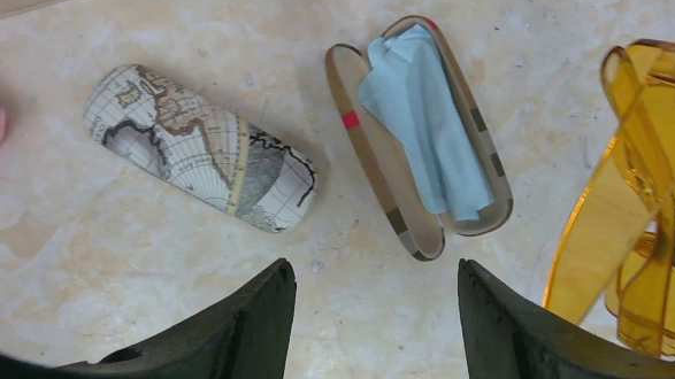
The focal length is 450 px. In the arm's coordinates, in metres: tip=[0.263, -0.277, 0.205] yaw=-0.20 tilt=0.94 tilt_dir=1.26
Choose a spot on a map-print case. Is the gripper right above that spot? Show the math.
Map-print case: pixel (144, 116)
Where the gripper would land: (343, 256)
Offset right in the picture ≈ -0.128 m
Offset up in the picture ≈ 0.090 m
Picture right, in the arm's axes = (cos(yaw), sin(yaw)) = (cos(-0.20), sin(-0.20)) = (0.980, -0.199)
Picture up, in the arm's axes = (-sin(yaw), cos(yaw)) = (0.199, 0.980)
Move = offset right * picture right + offset up * picture up = -0.128 * (0.980, -0.199) + 0.090 * (0.199, 0.980) = (-0.108, 0.114) m
Target = tip + move = (0.263, -0.277) + (-0.108, 0.114) = (0.155, -0.163) m
Length of the move = sqrt((-0.108)^2 + 0.114^2) = 0.157 m
Lined up (within 0.02 m)? 0.157 >= 0.02, so no
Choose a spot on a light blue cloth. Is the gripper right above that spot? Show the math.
Light blue cloth: pixel (405, 92)
Where the gripper would land: (343, 256)
Offset right in the picture ≈ 0.044 m
Offset up in the picture ≈ 0.120 m
Picture right, in the arm's axes = (cos(yaw), sin(yaw)) = (cos(-0.20), sin(-0.20)) = (0.980, -0.199)
Picture up, in the arm's axes = (-sin(yaw), cos(yaw)) = (0.199, 0.980)
Move = offset right * picture right + offset up * picture up = 0.044 * (0.980, -0.199) + 0.120 * (0.199, 0.980) = (0.067, 0.109) m
Target = tip + move = (0.263, -0.277) + (0.067, 0.109) = (0.330, -0.168) m
Length of the move = sqrt(0.067^2 + 0.109^2) = 0.128 m
Lined up (within 0.02 m)? 0.128 >= 0.02, so no
